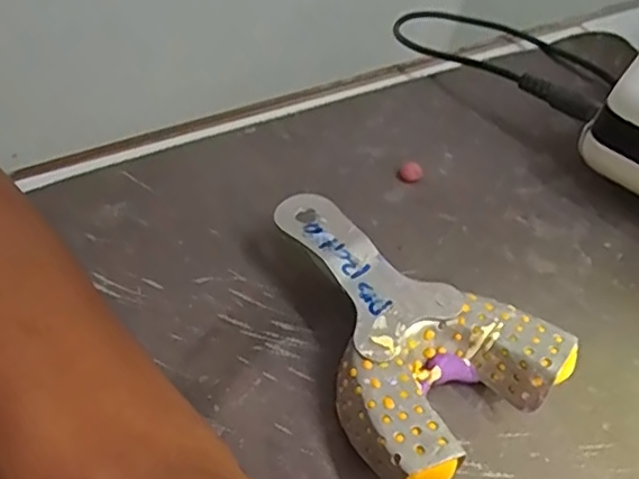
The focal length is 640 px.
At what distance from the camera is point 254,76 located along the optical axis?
46.1 centimetres

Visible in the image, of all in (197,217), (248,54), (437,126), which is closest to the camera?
(197,217)

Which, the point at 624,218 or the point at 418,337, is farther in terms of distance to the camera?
the point at 624,218

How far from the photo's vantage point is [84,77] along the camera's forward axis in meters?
0.274

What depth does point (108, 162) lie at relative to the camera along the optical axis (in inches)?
9.93

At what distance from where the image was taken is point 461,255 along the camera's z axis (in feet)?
0.784

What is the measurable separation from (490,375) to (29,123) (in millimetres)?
209

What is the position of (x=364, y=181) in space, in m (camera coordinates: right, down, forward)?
(0.018, -0.023, 0.261)

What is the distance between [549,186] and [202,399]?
166mm

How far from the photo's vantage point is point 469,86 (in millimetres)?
309

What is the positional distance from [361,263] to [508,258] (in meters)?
0.069

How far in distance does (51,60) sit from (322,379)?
14.8 cm

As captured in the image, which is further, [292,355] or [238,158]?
[238,158]

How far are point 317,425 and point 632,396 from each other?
3.96 inches

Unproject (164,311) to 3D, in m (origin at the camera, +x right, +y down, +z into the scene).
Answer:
(-0.051, 0.024, 0.209)

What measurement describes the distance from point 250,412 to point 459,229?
10.9 centimetres

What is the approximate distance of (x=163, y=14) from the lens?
31.5 cm

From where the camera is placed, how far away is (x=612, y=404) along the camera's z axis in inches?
8.00

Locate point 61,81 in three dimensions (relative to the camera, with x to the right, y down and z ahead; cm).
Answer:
(-10.3, -6.3, 25.2)

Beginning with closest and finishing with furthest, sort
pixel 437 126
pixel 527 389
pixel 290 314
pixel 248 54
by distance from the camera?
1. pixel 527 389
2. pixel 290 314
3. pixel 437 126
4. pixel 248 54

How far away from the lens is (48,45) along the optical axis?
8.46 inches

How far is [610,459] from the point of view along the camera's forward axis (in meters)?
0.191

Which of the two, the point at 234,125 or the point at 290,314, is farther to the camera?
the point at 234,125
